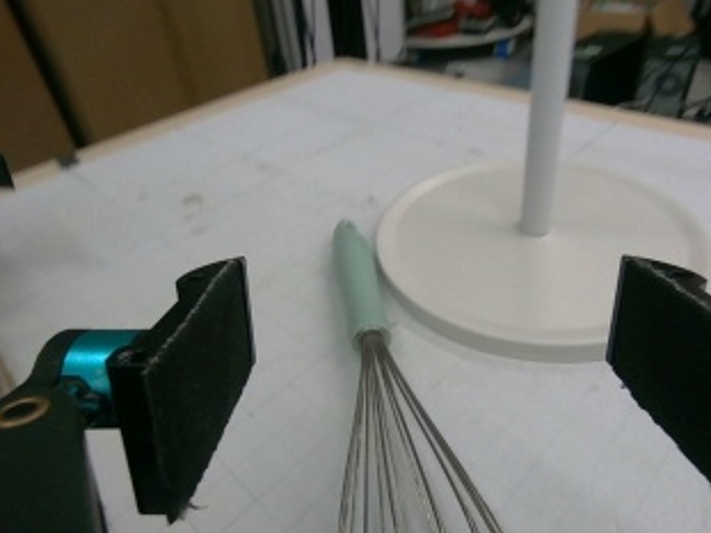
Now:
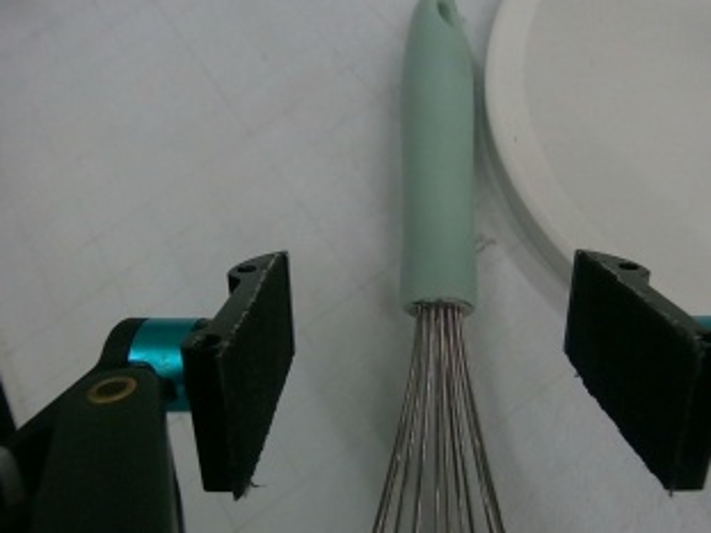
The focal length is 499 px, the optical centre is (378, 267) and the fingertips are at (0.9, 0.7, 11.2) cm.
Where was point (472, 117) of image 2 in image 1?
[372, 266]
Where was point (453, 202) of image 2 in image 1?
[369, 293]
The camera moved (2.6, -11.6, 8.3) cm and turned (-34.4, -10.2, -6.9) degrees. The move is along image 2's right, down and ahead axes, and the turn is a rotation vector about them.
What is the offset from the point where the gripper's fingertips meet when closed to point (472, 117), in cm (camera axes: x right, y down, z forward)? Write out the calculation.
Match in image 1: (372, 266)
Lens distortion: small
With the camera's turn undone = (372, 266) rotated by (34.4, 10.2, 6.9) degrees = (495, -74)
Shift in y = -74 - 117 = -191 px
Pixels from centre = -74 - 267 = -341 px
Depth = (focal length * move down - pixels from centre * move ahead) / shift = (499 * (-11.6) - (-341) * 8.3) / (-191) = (-5788.4 - (-2830.3)) / (-191) = -2958.1 / (-191) = 15.5 cm
Right of the camera = (x - centre x) * depth / focal length = (472 - 378) * 15.5 / 499 = 2.9 cm
Down from the camera = (y - centre y) * depth / focal length = (117 - 267) * 15.5 / 499 = -4.7 cm
From the fingertips = (right, down, depth) - fingertips = (2.9, -4.7, 15.5) - (0.9, 0.7, 11.2) = (2.0, -5.4, 4.3) cm
If I closed now, would that point be between the fingertips? no
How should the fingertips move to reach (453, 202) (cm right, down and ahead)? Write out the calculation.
Match in image 1: (369, 293)
Lens distortion: small
With the camera's turn undone = (369, 293) rotated by (34.4, 10.2, 6.9) degrees = (485, -35)
Shift in y = -35 - 202 = -237 px
Pixels from centre = -35 - 267 = -302 px
Depth = (focal length * move down - pixels from centre * move ahead) / shift = (499 * (-11.6) - (-302) * 8.3) / (-237) = (-5788.4 - (-2506.6)) / (-237) = -3281.8 / (-237) = 13.8 cm
Right of the camera = (x - centre x) * depth / focal length = (453 - 378) * 13.8 / 499 = 2.1 cm
Down from the camera = (y - centre y) * depth / focal length = (202 - 267) * 13.8 / 499 = -1.8 cm
From the fingertips = (right, down, depth) - fingertips = (2.1, -1.8, 13.8) - (0.9, 0.7, 11.2) = (1.2, -2.5, 2.6) cm
If I closed now, would that point be between the fingertips? no
